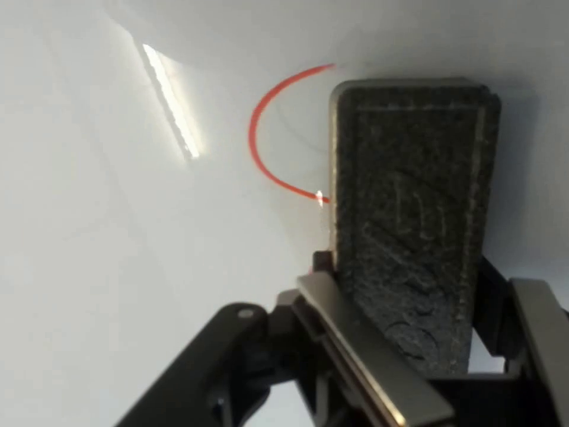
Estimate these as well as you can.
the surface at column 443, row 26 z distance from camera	14.6 cm.
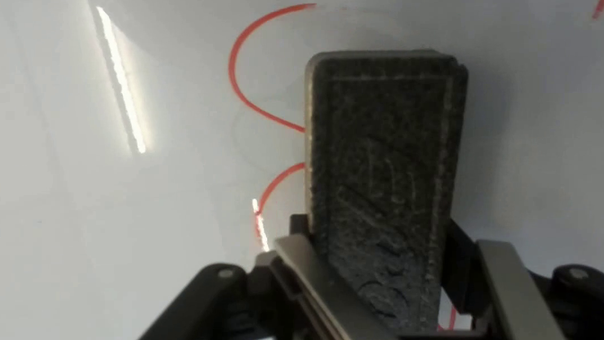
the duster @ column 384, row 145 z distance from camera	13.3 cm.
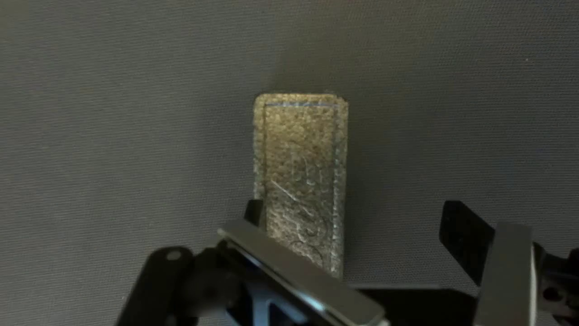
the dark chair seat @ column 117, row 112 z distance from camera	19.2 cm.
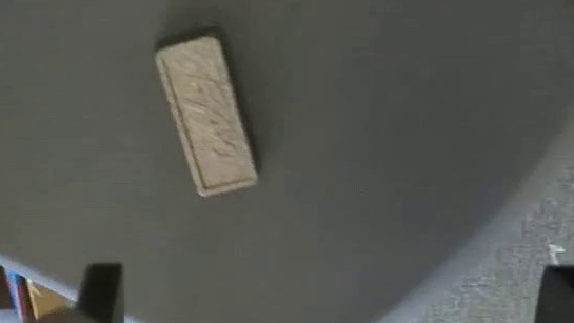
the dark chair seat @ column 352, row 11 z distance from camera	56.6 cm.
